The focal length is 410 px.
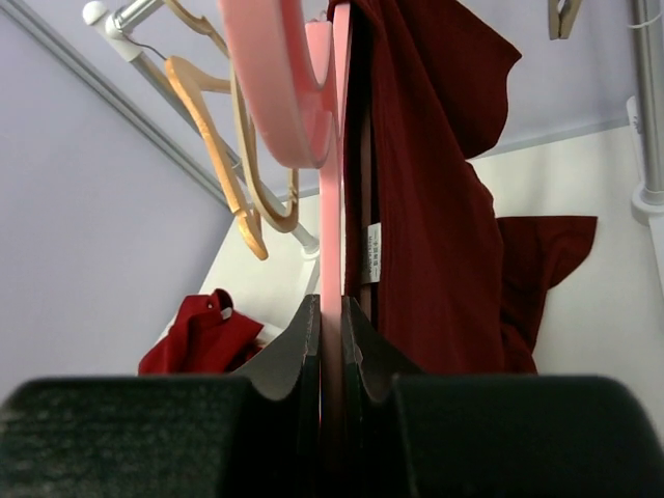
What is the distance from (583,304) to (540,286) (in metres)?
0.051

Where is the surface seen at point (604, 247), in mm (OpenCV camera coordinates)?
(332, -7, 498)

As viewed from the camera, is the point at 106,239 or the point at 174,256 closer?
the point at 106,239

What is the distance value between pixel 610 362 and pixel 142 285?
0.843 metres

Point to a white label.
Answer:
[372, 252]

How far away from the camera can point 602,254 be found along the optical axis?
1.622 ft

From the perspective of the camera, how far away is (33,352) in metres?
0.707

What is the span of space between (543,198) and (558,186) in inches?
1.10

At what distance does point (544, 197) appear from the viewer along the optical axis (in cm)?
58.6

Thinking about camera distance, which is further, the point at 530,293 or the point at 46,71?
the point at 46,71

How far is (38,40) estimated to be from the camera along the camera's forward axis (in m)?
0.750

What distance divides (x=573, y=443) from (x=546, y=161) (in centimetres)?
68.1

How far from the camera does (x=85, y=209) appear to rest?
2.607 feet

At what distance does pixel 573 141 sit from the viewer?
614mm

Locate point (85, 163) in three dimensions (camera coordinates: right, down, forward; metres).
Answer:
(-0.499, -0.179, 0.801)

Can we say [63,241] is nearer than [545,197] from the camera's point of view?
No

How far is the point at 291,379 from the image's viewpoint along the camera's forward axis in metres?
0.077

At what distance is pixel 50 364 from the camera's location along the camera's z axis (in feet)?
2.380
